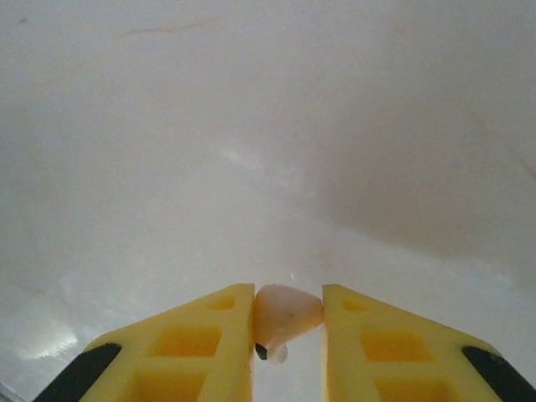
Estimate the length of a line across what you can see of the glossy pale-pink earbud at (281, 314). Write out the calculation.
Real span: about 1.3 cm
Opposite edges: (259, 291), (300, 335)
Span in pixels = sqrt((300 - 259)^2 + (335 - 291)^2) = 60 px
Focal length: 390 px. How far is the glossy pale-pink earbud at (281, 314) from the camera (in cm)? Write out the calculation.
Distance = focal length * real span / span in pixels = 390 * 1.3 / 60 = 8.4 cm
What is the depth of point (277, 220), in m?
0.116
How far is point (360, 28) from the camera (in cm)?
8.8
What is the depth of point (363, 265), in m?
0.110
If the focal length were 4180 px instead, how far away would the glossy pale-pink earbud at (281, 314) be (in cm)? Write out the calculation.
Distance = focal length * real span / span in pixels = 4180 * 1.3 / 60 = 90.6 cm
